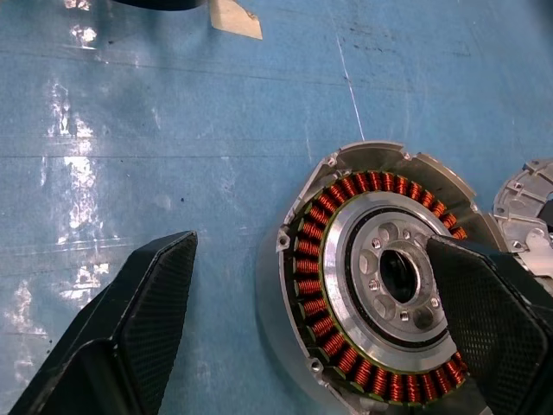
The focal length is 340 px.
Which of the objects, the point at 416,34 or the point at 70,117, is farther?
the point at 416,34

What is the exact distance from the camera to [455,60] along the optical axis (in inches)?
9.18

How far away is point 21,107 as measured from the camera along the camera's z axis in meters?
0.115

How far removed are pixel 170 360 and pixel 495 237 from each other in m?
0.123

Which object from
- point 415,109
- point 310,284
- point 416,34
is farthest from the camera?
point 416,34

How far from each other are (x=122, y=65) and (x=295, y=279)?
0.107 m

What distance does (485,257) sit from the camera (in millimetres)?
77

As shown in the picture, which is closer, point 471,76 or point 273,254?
point 273,254

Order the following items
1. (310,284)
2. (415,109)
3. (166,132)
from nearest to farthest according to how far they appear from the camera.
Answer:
(310,284) < (166,132) < (415,109)

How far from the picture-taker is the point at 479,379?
7.7cm

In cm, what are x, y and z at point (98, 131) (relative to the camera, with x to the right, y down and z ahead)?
(-6.3, -2.9, 12.2)

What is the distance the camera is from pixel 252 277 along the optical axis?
0.407 ft

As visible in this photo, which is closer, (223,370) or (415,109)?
(223,370)

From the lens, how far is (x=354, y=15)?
20.3 centimetres

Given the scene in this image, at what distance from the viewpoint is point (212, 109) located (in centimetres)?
14.2

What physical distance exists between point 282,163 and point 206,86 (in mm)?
47

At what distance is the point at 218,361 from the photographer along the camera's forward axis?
0.362 ft

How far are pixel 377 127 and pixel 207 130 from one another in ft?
0.302

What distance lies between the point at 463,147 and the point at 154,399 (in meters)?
0.207

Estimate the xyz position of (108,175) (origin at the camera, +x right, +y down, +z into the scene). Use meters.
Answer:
(-0.058, -0.013, 0.118)

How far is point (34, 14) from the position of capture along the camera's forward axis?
0.414ft

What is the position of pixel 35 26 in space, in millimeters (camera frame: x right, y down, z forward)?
(-89, -69, 125)

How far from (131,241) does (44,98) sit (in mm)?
60
